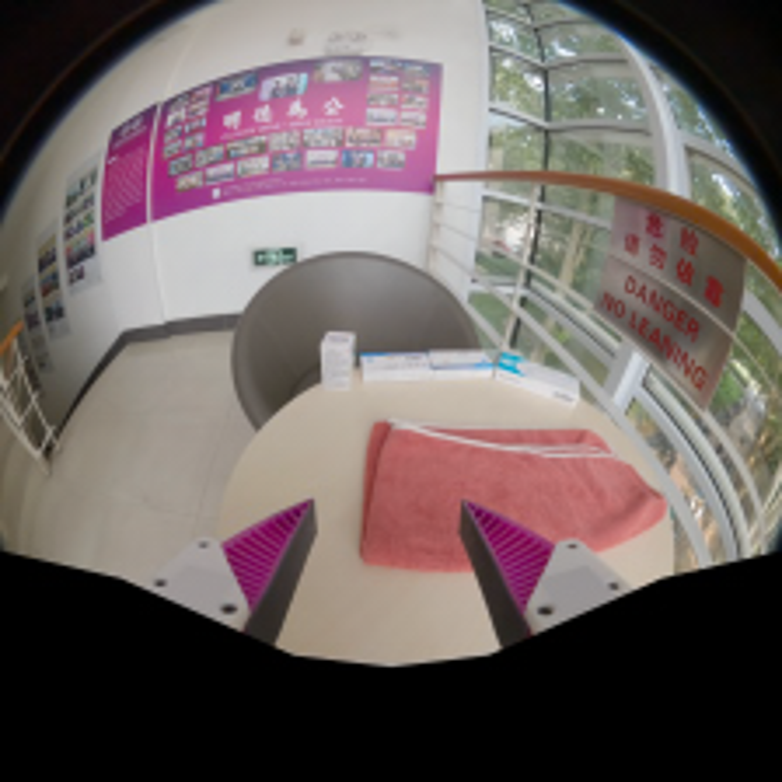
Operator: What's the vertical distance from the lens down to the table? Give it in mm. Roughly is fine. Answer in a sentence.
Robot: The camera is at 273mm.
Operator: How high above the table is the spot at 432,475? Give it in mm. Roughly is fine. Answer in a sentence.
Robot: It's 16mm up.
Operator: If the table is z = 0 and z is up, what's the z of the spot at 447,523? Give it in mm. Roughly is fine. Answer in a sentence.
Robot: It's 17mm up.
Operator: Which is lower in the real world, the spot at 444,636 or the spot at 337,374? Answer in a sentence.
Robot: It's the spot at 444,636.
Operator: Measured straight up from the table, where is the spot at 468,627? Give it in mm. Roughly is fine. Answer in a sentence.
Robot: Its height is 0mm.
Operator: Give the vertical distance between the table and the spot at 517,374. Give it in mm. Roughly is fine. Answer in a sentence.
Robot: It's 19mm up.
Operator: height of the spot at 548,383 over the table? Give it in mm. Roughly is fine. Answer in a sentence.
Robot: It's 19mm up.
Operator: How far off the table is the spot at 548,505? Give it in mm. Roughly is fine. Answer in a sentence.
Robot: Its height is 18mm.
